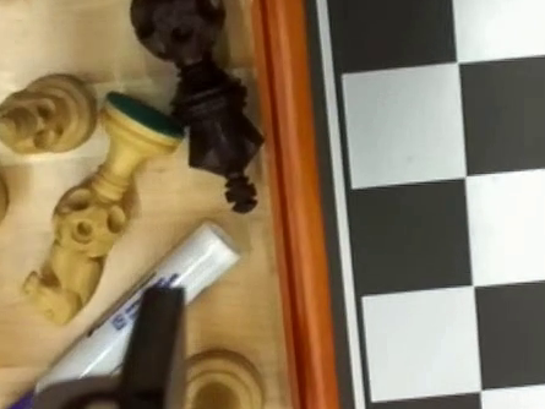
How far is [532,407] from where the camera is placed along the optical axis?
12.73 inches

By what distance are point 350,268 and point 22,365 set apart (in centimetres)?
13.2

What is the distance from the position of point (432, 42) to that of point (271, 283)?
0.105m

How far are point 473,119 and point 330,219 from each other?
0.060 meters

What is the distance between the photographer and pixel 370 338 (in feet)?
1.048

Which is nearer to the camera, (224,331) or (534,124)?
(534,124)

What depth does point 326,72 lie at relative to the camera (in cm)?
30.6

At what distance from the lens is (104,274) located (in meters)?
0.335

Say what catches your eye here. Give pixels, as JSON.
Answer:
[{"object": "white marker", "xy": [105, 345]}]

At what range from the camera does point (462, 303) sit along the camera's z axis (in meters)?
0.318

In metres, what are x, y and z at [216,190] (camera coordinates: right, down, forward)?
(-0.021, -0.005, 0.330)

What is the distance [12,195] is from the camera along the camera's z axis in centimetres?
33.2

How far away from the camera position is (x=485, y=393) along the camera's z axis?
32.3 centimetres

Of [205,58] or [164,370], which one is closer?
[164,370]

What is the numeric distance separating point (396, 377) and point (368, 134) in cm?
8.8

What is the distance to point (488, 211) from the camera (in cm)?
31.3

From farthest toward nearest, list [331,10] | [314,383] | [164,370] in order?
[314,383], [331,10], [164,370]

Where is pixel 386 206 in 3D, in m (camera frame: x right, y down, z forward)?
(0.040, 0.001, 0.313)
